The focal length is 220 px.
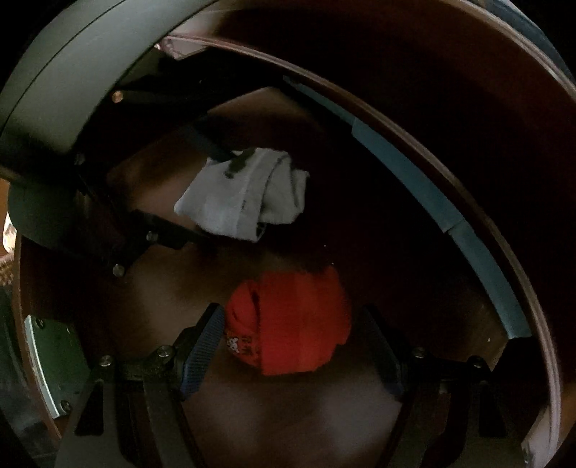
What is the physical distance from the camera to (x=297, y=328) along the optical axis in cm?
9.8

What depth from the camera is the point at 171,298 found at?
0.132 metres

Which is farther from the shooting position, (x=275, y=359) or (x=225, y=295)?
(x=225, y=295)

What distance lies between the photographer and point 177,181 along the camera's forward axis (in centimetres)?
16.1

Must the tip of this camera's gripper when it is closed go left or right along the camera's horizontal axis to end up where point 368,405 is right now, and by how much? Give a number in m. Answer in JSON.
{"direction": "right", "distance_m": 0.047}

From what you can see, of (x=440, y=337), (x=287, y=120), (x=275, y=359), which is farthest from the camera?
(x=287, y=120)

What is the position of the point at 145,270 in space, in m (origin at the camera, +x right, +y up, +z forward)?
(-0.107, -0.018, 0.138)

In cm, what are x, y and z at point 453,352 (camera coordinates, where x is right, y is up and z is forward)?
(11.7, -7.6, 11.4)

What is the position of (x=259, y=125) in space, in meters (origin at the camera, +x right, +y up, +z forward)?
(-0.029, 0.115, 0.187)

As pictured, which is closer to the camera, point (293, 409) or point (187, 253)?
point (293, 409)

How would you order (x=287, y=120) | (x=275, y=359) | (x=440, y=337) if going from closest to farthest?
(x=275, y=359) < (x=440, y=337) < (x=287, y=120)

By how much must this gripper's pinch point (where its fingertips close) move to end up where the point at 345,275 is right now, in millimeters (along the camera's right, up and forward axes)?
(34, 18, 7)

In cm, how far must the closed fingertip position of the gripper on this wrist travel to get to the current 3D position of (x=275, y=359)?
3.9

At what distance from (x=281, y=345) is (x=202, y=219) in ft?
0.283

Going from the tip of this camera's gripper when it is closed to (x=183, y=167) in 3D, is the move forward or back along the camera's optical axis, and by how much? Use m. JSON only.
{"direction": "forward", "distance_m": 0.038}

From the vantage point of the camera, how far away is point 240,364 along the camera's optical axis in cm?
11.6

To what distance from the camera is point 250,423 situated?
101mm

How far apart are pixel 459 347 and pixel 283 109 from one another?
0.265 meters

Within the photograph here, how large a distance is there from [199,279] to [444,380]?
0.144 metres

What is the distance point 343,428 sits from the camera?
0.098 m

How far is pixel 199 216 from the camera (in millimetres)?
128

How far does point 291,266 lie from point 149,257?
0.348 feet

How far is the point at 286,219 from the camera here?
0.129 m

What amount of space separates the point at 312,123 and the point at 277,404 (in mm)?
229

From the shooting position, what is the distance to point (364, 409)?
0.338 ft

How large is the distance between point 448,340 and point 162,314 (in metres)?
0.200

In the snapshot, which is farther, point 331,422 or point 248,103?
point 248,103
